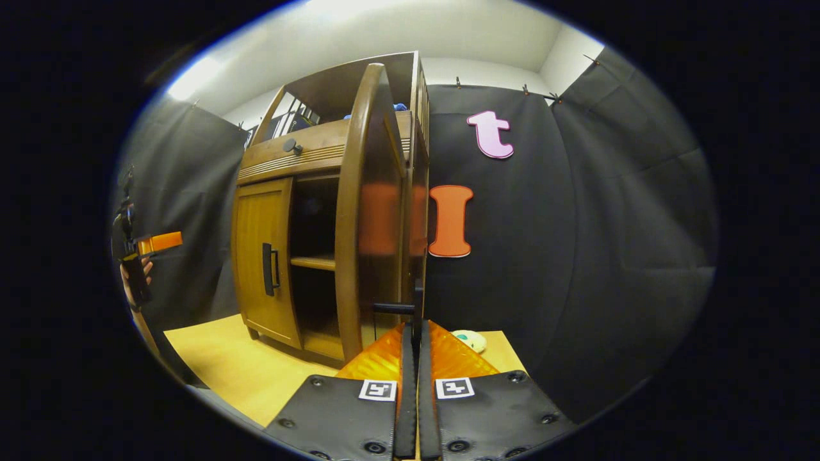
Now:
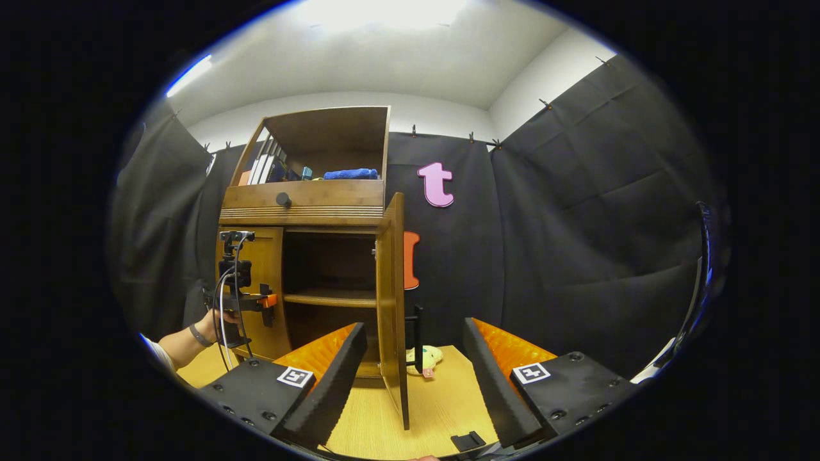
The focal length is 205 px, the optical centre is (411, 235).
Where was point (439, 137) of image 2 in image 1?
[488, 88]
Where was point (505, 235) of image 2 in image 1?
[575, 197]
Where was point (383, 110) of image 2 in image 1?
[408, 56]
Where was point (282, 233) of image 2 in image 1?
[292, 183]
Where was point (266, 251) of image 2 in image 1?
[275, 206]
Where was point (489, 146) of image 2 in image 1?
[548, 99]
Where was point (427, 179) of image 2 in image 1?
[479, 128]
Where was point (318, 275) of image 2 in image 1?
hidden
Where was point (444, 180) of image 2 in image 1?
[500, 130]
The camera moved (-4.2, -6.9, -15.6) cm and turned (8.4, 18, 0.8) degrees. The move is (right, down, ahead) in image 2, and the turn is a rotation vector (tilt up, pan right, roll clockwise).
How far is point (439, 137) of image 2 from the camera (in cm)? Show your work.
In image 1: (488, 88)
Lens distortion: too large to triangulate
Depth by eye: about 101.0 cm
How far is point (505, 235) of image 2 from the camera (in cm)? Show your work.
In image 1: (575, 197)
Lens distortion: too large to triangulate
Depth by eye: about 90.8 cm
